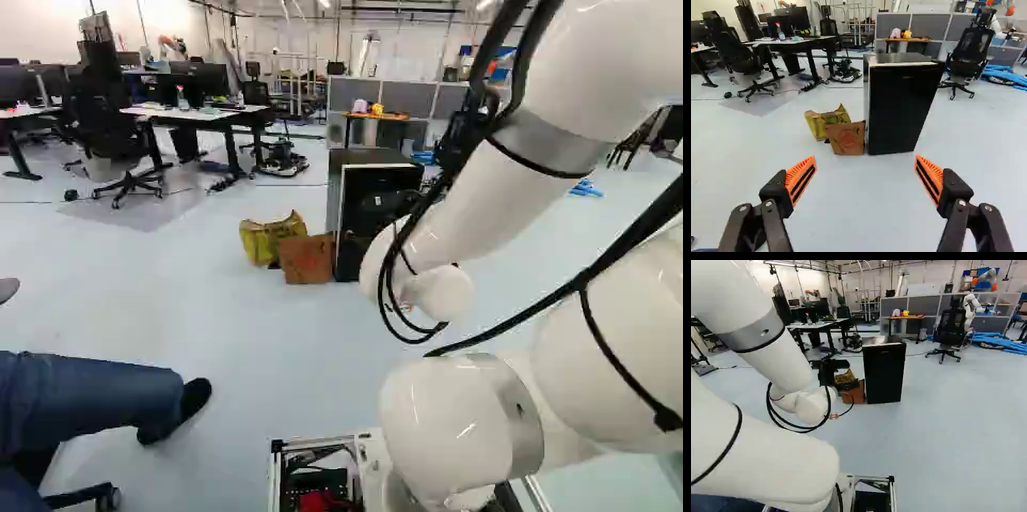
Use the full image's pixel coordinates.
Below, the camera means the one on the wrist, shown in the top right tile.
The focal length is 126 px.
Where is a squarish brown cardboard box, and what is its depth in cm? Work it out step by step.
Pixel: (847, 139)
Opposite edges: (830, 140), (864, 137)
Size in pixels = sqrt((864 - 830)**2 + (140 - 137)**2) = 34 px
Actual size ~ 31.8 cm
Depth = focal length * actual size / size in pixels = 126 * 31.8 / 34 = 117.8 cm
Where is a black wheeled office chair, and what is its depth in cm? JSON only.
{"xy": [740, 55], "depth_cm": 178.7}
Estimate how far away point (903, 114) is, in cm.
93.4
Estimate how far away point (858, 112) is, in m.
1.78
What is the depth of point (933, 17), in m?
2.66
